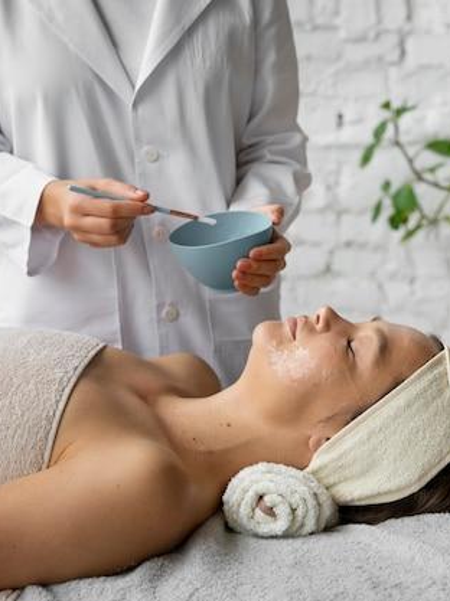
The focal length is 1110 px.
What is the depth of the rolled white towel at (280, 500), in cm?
158.8
